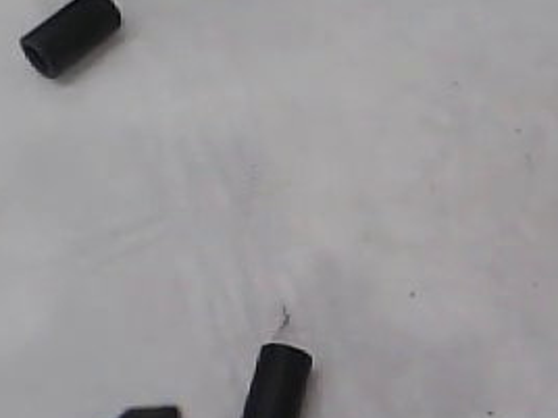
- I'd like to know the distance between the point at [163, 5] and the black sleeve seen at [277, 400]. Reply in plain English.
- The estimated distance from the black sleeve seen at [277, 400] to the point at [163, 5] is 16.3 cm.
- From the camera's point of view, is the point at [119, 86] or the black sleeve seen at [277, 400] farther away? Reply in plain English.
- Looking at the black sleeve seen at [277, 400] and the point at [119, 86], the one further back is the point at [119, 86].
- Give me the range from the camera to the point at [506, 9]. Reply in plain English.
- The point at [506, 9] lies at roughly 41.2 cm from the camera.
- Is it more than 63 cm from the camera to the point at [171, 327]? Return a boolean.
- false
- Depth reading at the point at [163, 5]? Reply in plain English.
- The point at [163, 5] has a depth from the camera of 39.6 cm.
- Range to the point at [344, 157]? Reply in plain English.
- From where the picture was taken, the point at [344, 157] is about 37.5 cm away.
- The point at [7, 256] from the point at [344, 157], distance? Reply in plain English.
- The distance from the point at [7, 256] to the point at [344, 157] is 12.1 cm.
- Depth reading at the point at [7, 256]? Reply in plain English.
- The scene depth at the point at [7, 256] is 34.7 cm.
